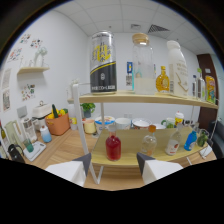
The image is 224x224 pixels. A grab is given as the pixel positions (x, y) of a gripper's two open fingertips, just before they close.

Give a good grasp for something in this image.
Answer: [[103, 142], [121, 134]]

